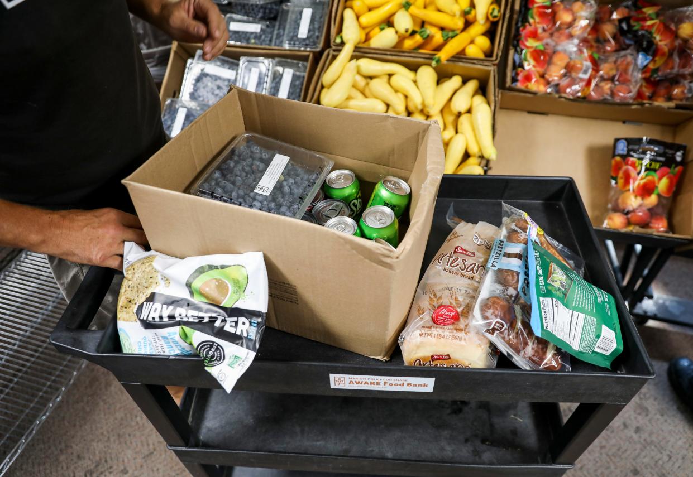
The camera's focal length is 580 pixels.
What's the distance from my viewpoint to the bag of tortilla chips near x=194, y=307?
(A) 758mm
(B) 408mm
(A)
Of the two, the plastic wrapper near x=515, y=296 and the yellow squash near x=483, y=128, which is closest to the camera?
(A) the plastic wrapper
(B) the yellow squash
(A)
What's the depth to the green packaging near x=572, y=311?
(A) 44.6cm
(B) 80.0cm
(B)
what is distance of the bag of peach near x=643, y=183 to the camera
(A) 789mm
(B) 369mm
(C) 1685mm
(C)
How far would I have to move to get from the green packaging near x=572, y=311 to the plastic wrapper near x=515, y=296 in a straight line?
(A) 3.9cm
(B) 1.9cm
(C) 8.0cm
(C)
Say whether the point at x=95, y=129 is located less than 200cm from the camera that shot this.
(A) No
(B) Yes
(B)
